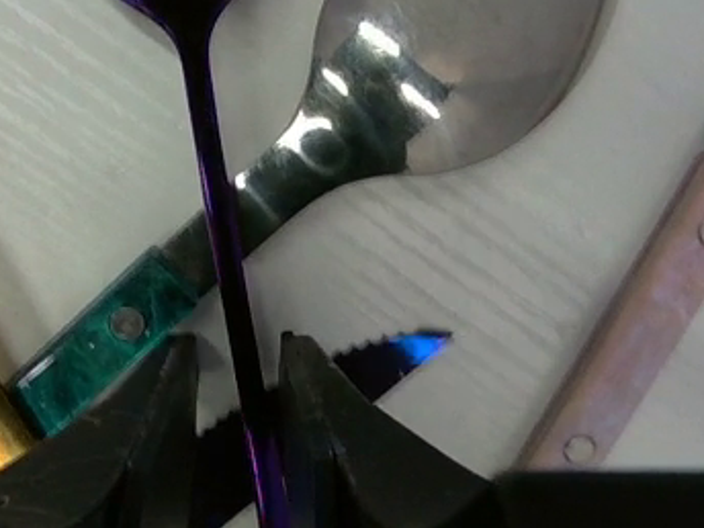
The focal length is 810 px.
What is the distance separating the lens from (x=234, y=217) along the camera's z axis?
0.138 metres

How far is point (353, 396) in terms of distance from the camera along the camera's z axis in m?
0.109

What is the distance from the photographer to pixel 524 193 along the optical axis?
14.9 cm

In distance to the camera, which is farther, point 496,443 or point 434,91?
point 496,443

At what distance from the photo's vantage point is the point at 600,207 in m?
0.152

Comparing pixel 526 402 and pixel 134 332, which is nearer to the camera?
pixel 134 332

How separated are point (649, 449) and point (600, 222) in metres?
0.047

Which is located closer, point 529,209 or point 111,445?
point 111,445

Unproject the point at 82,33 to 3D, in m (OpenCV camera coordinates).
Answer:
(-0.046, -0.039, 0.131)

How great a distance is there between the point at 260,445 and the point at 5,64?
0.271ft

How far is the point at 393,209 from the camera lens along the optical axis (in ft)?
0.481

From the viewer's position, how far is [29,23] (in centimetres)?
12.9

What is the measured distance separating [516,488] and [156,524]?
0.057 m

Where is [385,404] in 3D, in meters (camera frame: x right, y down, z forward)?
(0.006, 0.026, 0.156)

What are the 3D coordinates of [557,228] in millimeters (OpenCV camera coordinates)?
(36, -7, 152)

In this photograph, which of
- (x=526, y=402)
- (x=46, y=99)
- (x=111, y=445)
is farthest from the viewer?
(x=526, y=402)

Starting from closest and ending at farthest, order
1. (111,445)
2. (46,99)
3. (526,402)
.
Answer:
(111,445) → (46,99) → (526,402)

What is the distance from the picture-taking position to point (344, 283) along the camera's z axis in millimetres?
149

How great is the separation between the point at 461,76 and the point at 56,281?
8.0 centimetres

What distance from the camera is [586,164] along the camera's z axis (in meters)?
0.150

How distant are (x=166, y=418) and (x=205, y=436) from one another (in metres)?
0.054

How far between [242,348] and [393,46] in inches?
2.30

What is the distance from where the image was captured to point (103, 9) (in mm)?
131
